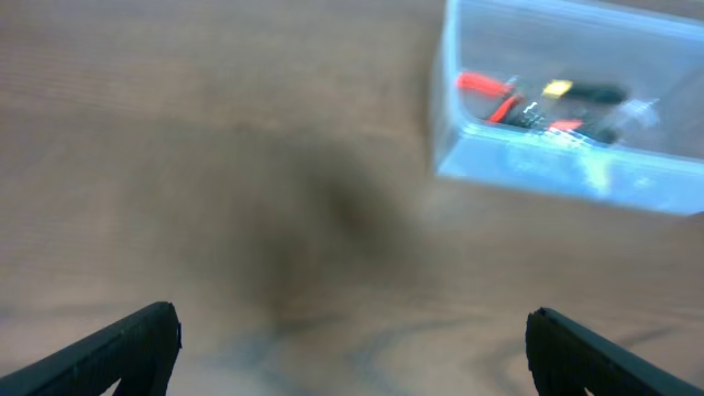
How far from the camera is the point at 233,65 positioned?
40.6cm

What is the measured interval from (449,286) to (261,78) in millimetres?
298

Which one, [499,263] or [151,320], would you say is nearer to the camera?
[151,320]

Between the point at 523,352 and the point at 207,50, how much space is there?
450 mm

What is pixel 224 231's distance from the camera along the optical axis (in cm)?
32.1

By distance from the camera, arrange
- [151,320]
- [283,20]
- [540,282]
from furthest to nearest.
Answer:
[283,20] > [540,282] > [151,320]

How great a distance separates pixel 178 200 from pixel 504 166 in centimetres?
30.2

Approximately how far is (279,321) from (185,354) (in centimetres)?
7.5

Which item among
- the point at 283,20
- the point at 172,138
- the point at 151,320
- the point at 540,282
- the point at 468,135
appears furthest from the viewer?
the point at 283,20

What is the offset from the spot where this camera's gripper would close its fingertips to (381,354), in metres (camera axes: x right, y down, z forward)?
(0.023, 0.094, 0.195)

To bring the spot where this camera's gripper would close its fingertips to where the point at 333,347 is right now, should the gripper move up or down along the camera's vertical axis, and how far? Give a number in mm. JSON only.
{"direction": "down", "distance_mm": 87}

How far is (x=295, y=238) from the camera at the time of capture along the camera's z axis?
12.82 inches

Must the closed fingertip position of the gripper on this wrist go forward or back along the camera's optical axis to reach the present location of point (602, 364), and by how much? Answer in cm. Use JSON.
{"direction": "back", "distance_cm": 2.9}

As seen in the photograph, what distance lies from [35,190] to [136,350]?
13.40 inches

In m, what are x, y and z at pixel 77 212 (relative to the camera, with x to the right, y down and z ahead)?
(-0.245, 0.013, 0.313)

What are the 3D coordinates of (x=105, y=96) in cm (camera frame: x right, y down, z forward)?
(-26.0, -10.7, 36.9)

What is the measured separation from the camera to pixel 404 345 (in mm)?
296

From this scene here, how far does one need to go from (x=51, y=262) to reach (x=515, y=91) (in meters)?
0.500

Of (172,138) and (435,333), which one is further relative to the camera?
(172,138)

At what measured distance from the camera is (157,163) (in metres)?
0.342

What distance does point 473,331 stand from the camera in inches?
12.06

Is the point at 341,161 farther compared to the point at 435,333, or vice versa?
the point at 341,161

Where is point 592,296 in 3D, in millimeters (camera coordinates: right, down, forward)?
(223, 92, 331)

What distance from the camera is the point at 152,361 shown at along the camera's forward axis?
0.084 metres

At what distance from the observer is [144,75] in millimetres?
386

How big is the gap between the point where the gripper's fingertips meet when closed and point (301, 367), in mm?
214

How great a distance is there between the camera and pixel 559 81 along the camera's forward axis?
0.441m
